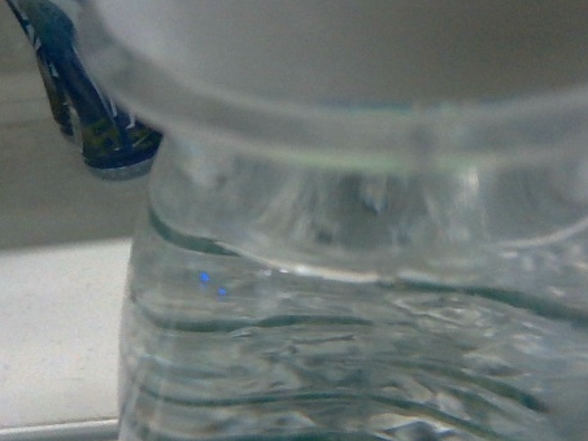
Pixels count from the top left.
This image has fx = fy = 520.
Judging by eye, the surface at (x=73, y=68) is 34.4 centimeters from the camera.
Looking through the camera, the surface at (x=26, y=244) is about 35.5 centimeters away.
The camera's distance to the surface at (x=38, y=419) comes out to 24.6 centimeters.
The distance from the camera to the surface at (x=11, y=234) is 36.7 centimeters.
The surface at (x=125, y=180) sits 40.5 centimeters from the camera.
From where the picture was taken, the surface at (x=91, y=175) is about 41.8 centimeters away.
